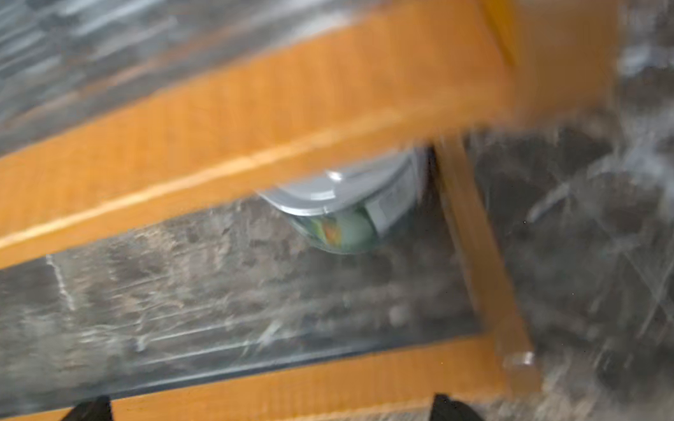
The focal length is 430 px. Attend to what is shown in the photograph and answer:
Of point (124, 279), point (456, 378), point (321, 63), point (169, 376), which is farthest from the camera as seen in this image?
point (124, 279)

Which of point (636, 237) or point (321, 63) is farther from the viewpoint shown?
point (636, 237)

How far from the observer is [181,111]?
0.07 metres

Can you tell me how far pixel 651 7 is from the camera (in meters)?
0.22

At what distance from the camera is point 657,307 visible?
192 millimetres

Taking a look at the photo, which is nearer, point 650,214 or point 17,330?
point 650,214

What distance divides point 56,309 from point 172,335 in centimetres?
8.9

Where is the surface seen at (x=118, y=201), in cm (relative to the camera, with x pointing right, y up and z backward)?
(-3.8, 0.1, -6.9)

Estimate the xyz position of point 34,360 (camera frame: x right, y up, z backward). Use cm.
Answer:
(-18.8, -8.7, -24.4)

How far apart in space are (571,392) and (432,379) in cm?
5.5

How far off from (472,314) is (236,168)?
0.527 feet

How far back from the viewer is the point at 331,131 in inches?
2.48

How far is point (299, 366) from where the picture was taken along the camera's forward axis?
0.695 ft

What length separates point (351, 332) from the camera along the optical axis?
210 mm

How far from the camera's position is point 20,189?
2.96 inches

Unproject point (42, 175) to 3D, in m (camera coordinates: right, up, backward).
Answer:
(-0.058, 0.006, -0.075)

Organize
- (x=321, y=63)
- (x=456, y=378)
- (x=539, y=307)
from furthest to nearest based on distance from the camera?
(x=539, y=307) > (x=456, y=378) > (x=321, y=63)

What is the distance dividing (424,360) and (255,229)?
105mm

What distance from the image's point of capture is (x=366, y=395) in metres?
0.18

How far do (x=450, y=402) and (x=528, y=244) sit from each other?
4.99 inches

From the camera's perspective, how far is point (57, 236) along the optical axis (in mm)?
72

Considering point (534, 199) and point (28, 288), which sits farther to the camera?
point (28, 288)

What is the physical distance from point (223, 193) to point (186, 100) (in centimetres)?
1.8
